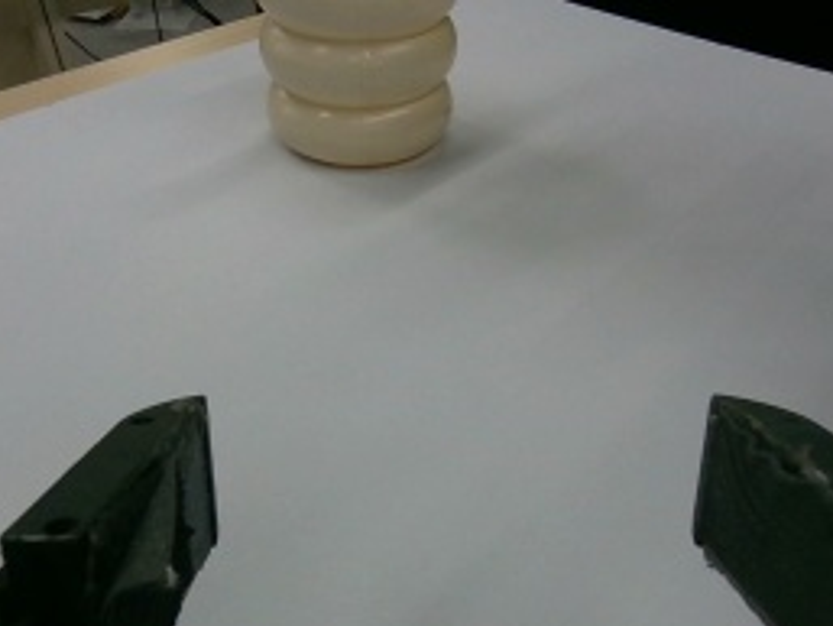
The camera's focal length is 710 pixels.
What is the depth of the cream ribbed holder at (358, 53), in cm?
36.3
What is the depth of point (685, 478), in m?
0.24
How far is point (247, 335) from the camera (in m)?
0.28
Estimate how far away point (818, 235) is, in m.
0.34
